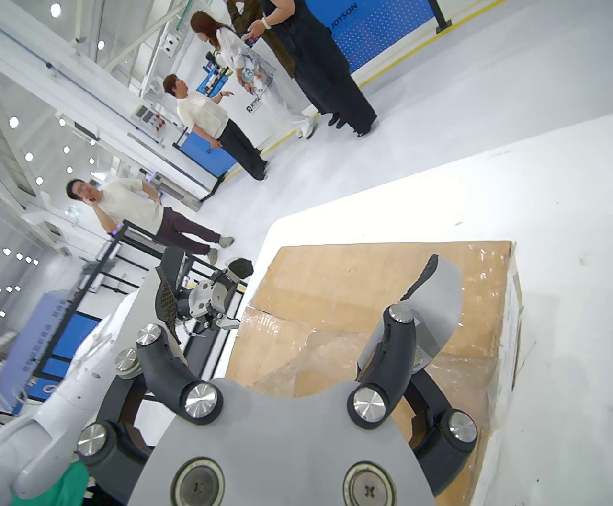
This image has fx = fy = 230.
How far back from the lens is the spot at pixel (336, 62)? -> Approximately 1482 millimetres.
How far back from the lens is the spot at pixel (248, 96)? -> Approximately 3066 millimetres.
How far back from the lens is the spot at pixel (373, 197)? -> Approximately 550 millimetres.
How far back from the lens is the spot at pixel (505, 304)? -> Approximately 174 millimetres.
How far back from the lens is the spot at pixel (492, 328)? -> Approximately 168 millimetres.
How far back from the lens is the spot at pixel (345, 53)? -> Approximately 2324 millimetres.
